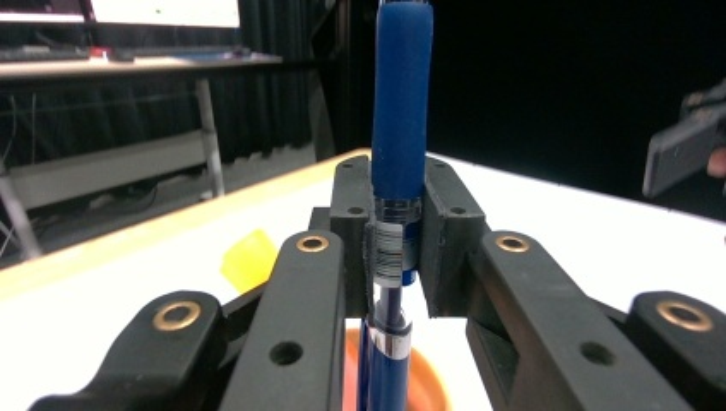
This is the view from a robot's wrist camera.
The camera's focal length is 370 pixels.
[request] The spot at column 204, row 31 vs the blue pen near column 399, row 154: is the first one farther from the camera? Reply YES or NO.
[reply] YES
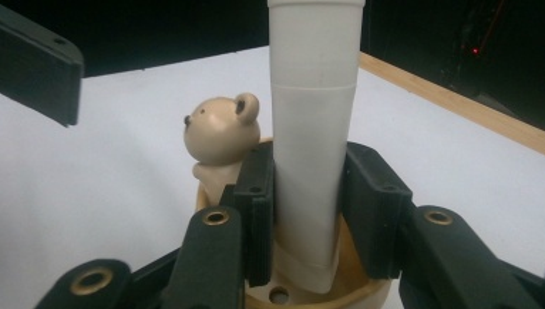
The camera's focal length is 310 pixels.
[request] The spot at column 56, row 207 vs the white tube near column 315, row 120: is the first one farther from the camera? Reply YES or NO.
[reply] YES
